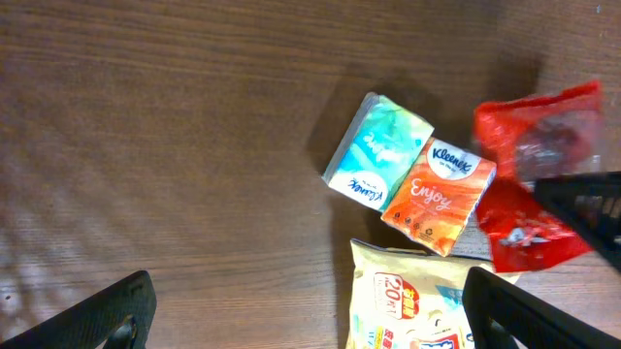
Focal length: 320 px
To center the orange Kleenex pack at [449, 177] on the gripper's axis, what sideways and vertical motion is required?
Right: 9.7 centimeters, down: 2.6 centimeters

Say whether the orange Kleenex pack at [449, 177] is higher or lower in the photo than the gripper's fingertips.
Higher

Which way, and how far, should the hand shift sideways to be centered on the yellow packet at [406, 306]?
Right: 7.1 centimeters

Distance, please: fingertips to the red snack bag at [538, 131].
21.5 centimeters

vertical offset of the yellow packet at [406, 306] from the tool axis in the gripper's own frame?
Down: 12.0 centimeters

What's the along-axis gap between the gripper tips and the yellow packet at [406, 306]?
9.7 centimeters

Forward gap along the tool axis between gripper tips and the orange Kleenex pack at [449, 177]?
12.5 centimeters

